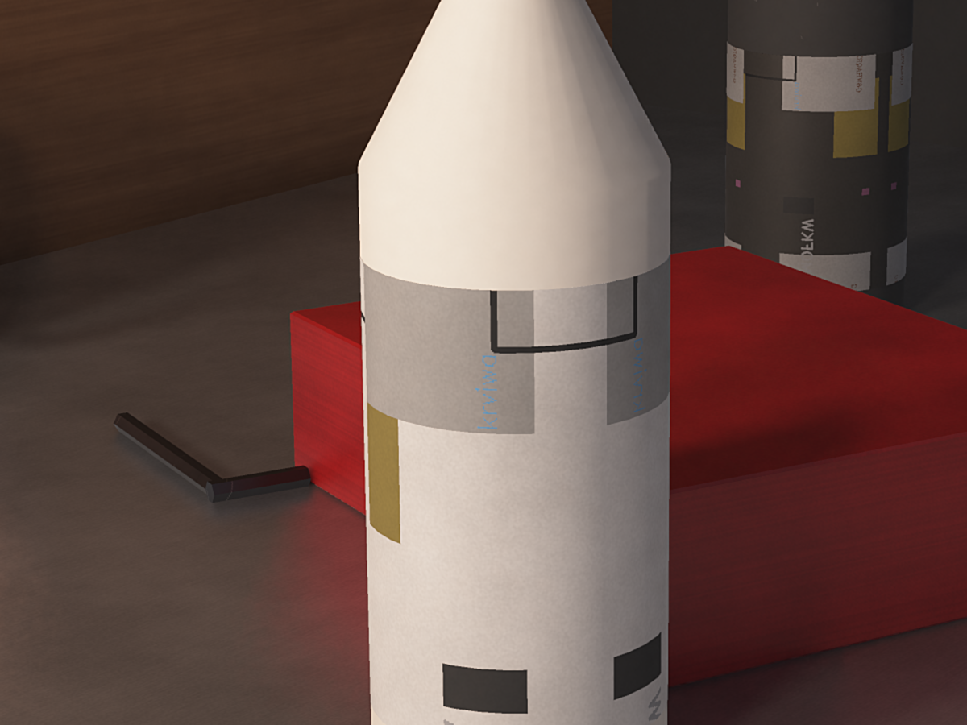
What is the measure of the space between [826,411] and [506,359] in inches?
6.66

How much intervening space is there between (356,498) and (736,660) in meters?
0.160

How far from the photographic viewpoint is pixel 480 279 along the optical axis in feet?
1.961

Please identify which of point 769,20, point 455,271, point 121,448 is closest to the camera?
point 455,271

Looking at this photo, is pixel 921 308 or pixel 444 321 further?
pixel 921 308

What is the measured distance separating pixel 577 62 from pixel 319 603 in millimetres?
212

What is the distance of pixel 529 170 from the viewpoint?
1.946 feet

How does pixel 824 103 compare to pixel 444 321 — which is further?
pixel 824 103

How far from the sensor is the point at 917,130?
1.328 m

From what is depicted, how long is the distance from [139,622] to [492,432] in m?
0.177

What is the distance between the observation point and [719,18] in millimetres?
1384

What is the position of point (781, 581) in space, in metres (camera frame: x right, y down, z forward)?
(0.074, 0.054, 0.710)

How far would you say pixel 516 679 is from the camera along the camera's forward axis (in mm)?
621

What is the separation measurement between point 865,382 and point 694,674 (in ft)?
0.367

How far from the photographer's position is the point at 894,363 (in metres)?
0.790

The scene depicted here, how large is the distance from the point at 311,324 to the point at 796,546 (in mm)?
191

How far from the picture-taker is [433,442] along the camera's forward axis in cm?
61.2

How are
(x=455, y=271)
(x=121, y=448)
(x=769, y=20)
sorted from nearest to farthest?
(x=455, y=271) → (x=121, y=448) → (x=769, y=20)

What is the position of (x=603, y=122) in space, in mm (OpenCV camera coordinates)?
(25, -50, 602)

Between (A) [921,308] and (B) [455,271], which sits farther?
(A) [921,308]

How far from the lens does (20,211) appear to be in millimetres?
1139

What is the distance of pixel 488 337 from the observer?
0.601m

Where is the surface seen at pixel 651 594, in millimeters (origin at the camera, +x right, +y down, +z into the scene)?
(37, 51, 634)
